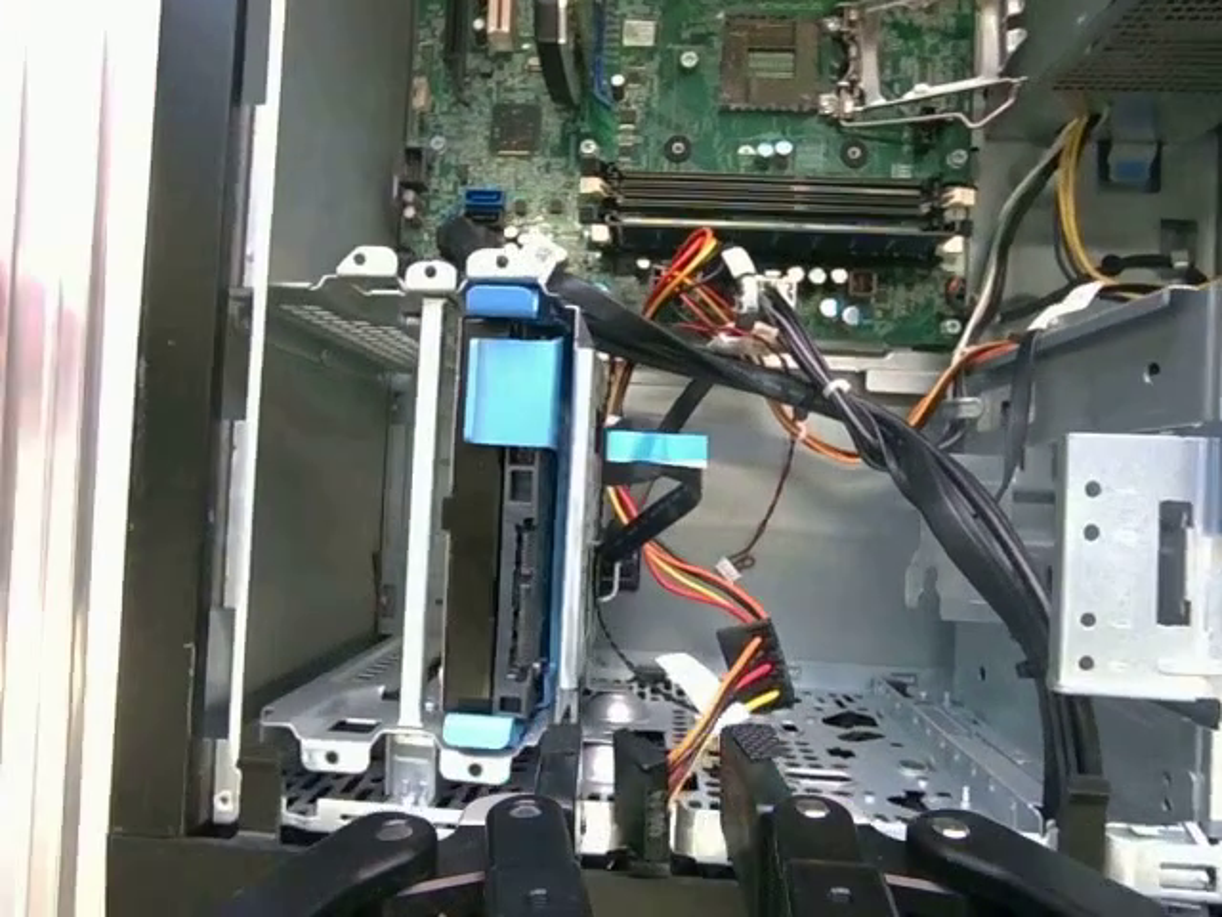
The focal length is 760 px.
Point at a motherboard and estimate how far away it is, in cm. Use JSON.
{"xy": [613, 128], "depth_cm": 32.7}
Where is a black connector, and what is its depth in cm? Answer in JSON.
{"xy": [732, 639], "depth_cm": 20.5}
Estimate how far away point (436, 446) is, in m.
0.191
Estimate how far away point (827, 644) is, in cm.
33.4
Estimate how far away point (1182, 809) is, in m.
0.177
